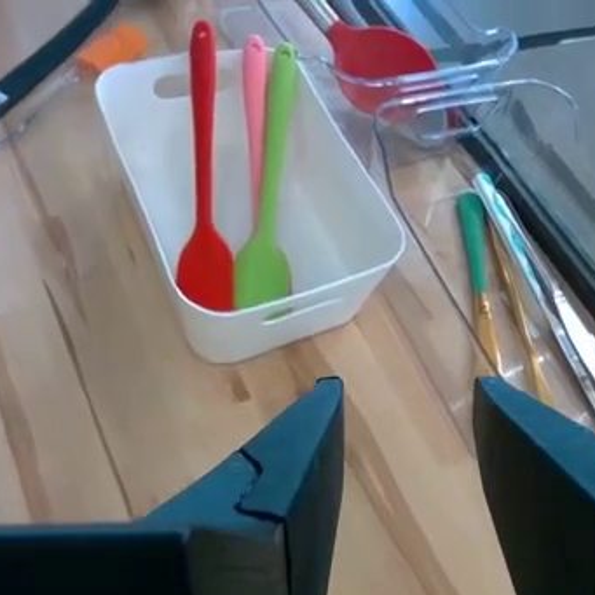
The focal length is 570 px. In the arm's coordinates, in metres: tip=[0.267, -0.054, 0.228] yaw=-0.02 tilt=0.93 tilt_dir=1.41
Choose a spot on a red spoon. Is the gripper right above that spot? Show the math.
Red spoon: at (205, 267)
Where the gripper would land: (306, 569)
Gap right in the image ≈ -0.077 m
Gap up in the image ≈ 0.169 m
Image right, in the arm's axes = (cos(yaw), sin(yaw)) = (cos(-0.02), sin(-0.02)) = (1.000, -0.020)
Image up, in the arm's axes = (-sin(yaw), cos(yaw)) = (0.020, 1.000)
Move = gap right * image right + gap up * image up = -0.077 * (1.000, -0.020) + 0.169 * (0.020, 1.000) = (-0.074, 0.171) m
New position = tip + move = (0.267, -0.054) + (-0.074, 0.171) = (0.193, 0.117) m
Length of the move = sqrt((-0.074)^2 + 0.171^2) = 0.186 m
Lined up (within 0.02 m)? 0.186 >= 0.02, so no
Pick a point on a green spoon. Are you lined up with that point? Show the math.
Green spoon: at (262, 273)
Where the gripper would land: (306, 569)
Gap right in the image ≈ -0.041 m
Gap up in the image ≈ 0.171 m
Image right, in the arm's axes = (cos(yaw), sin(yaw)) = (cos(-0.02), sin(-0.02)) = (1.000, -0.020)
Image up, in the arm's axes = (-sin(yaw), cos(yaw)) = (0.020, 1.000)
Move = gap right * image right + gap up * image up = -0.041 * (1.000, -0.020) + 0.171 * (0.020, 1.000) = (-0.038, 0.172) m
New position = tip + move = (0.267, -0.054) + (-0.038, 0.172) = (0.229, 0.118) m
Length of the move = sqrt((-0.038)^2 + 0.172^2) = 0.176 m
Lined up (within 0.02 m)? 0.176 >= 0.02, so no
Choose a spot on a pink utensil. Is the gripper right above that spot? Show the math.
Pink utensil: at (255, 60)
Where the gripper would land: (306, 569)
Gap right in the image ≈ -0.062 m
Gap up in the image ≈ 0.308 m
Image right, in the arm's axes = (cos(yaw), sin(yaw)) = (cos(-0.02), sin(-0.02)) = (1.000, -0.020)
Image up, in the arm's axes = (-sin(yaw), cos(yaw)) = (0.020, 1.000)
Move = gap right * image right + gap up * image up = -0.062 * (1.000, -0.020) + 0.308 * (0.020, 1.000) = (-0.056, 0.309) m
New position = tip + move = (0.267, -0.054) + (-0.056, 0.309) = (0.211, 0.255) m
Length of the move = sqrt((-0.056)^2 + 0.309^2) = 0.314 m
Lined up (within 0.02 m)? 0.314 >= 0.02, so no
